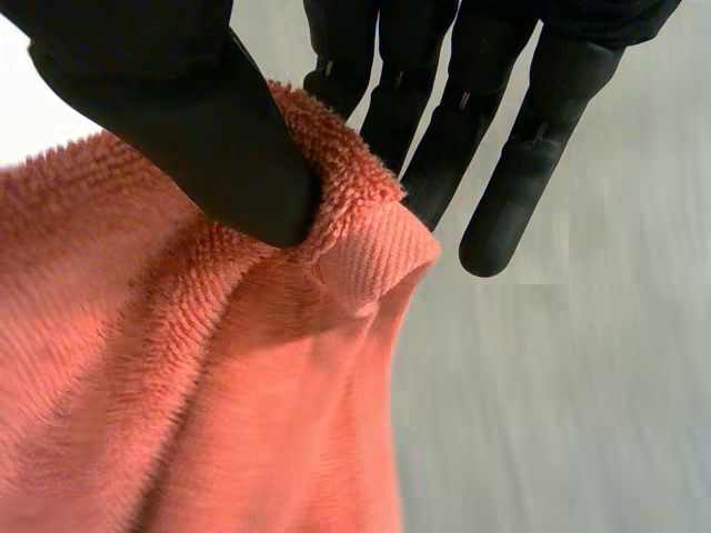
distance camera to the spot at pixel column 640, row 369 - 20 inches
the spot at pixel column 616, row 309 distance from lens - 20 inches
estimated depth of the spot at pixel column 506, row 108 - 23 inches
